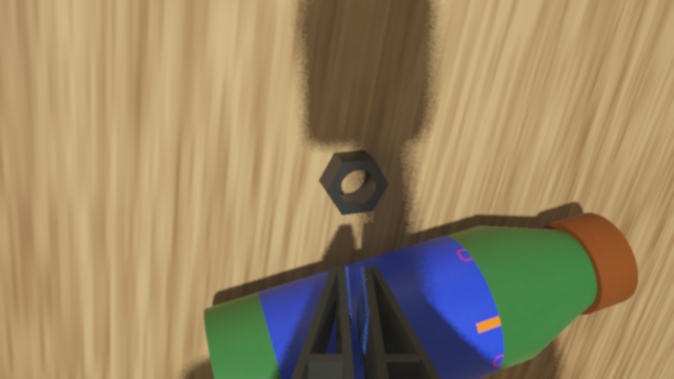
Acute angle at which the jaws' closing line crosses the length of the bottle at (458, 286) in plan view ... 10°
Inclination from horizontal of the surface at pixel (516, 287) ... 43°
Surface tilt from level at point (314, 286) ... 84°
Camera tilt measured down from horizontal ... 61°
